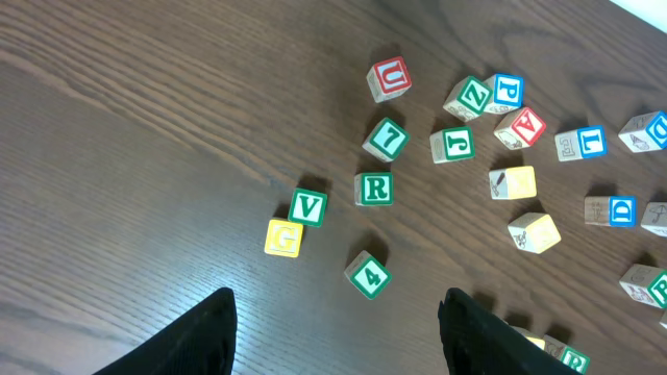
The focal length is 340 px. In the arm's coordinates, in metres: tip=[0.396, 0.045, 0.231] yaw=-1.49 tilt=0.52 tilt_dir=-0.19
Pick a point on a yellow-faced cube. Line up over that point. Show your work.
Yellow-faced cube: at (286, 232)
Where the gripper would land: (299, 236)
Gap right in the picture ≈ -0.012 m
Gap up in the picture ≈ 0.003 m
Picture right, in the arm's axes = (cos(yaw), sin(yaw)) = (cos(-1.49), sin(-1.49)) = (0.081, -0.997)
Picture up, in the arm's axes = (-sin(yaw), cos(yaw)) = (0.997, 0.081)
Move = gap right · picture right + gap up · picture up = -0.012 · (0.081, -0.997) + 0.003 · (0.997, 0.081) = (0.002, 0.012) m
Target = tip + move = (0.396, 0.045) + (0.002, 0.012) = (0.398, 0.057) m
Length of the move = √(0.002² + 0.012²) = 0.012 m
Lined up before moving (within 0.02 m)? 0.012 < 0.02, so yes
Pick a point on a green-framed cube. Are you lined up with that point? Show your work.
Green-framed cube: at (309, 201)
Where the gripper would land: (299, 236)
Gap right in the picture ≈ 0.009 m
Gap up in the picture ≈ 0.031 m
Picture right, in the arm's axes = (cos(yaw), sin(yaw)) = (cos(-1.49), sin(-1.49)) = (0.081, -0.997)
Picture up, in the arm's axes = (-sin(yaw), cos(yaw)) = (0.997, 0.081)
Move = gap right · picture right + gap up · picture up = 0.009 · (0.081, -0.997) + 0.031 · (0.997, 0.081) = (0.032, -0.006) m
Target = tip + move = (0.396, 0.045) + (0.032, -0.006) = (0.428, 0.039) m
Length of the move = √(0.032² + (-0.006)²) = 0.033 m
Lined up (within 0.02 m)? 0.033 ≥ 0.02, so no
